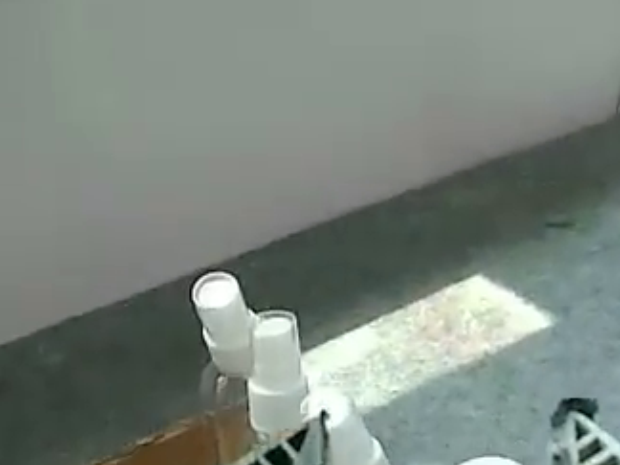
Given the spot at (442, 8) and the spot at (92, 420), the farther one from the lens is the spot at (442, 8).
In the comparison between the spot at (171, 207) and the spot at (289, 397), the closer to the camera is the spot at (289, 397).
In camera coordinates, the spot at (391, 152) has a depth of 24.0 inches.
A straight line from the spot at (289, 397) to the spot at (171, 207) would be 10.2 inches long.
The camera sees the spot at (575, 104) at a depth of 27.1 inches.
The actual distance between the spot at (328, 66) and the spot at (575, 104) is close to 9.5 inches.
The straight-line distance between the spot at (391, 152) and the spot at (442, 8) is 4.0 inches.
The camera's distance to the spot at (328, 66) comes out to 21.7 inches.
